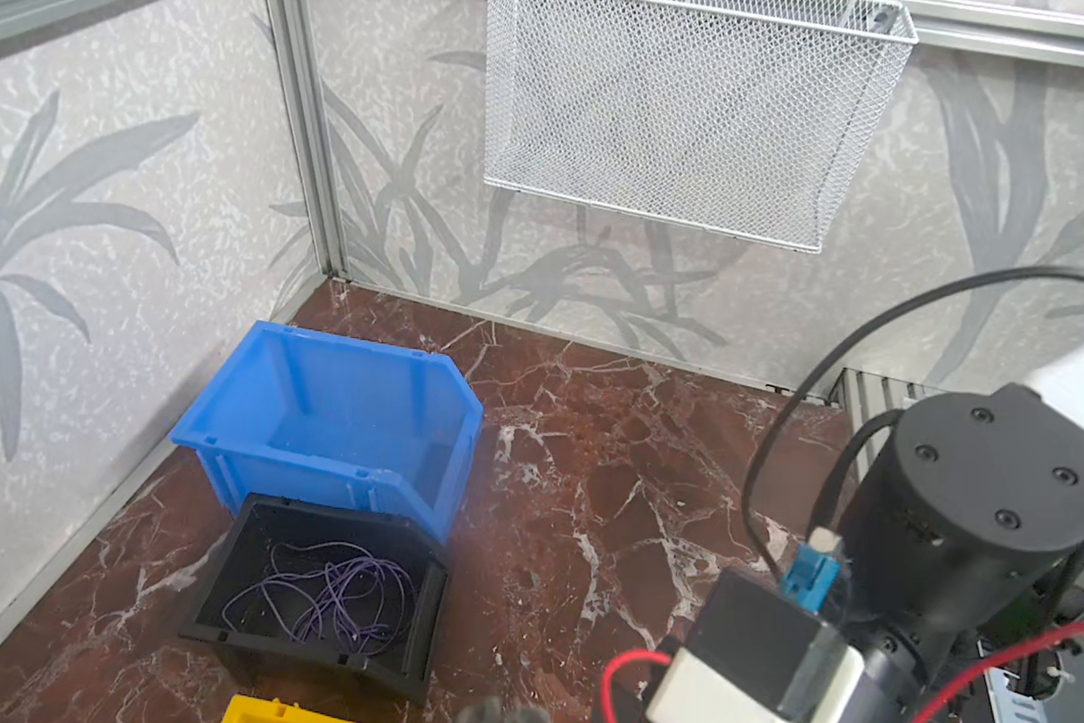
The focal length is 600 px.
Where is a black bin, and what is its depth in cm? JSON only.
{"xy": [277, 523], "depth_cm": 52.0}
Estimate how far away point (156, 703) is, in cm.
47.3
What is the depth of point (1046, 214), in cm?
59.7
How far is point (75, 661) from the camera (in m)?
0.491
